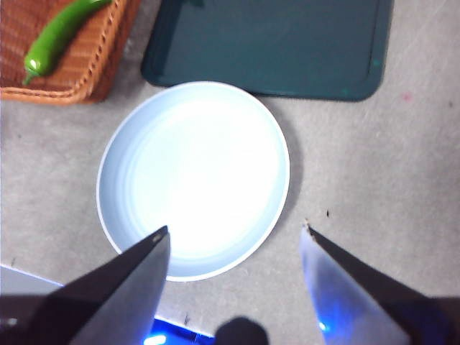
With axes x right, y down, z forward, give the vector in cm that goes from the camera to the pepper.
(-22.3, -13.1, 37.5)
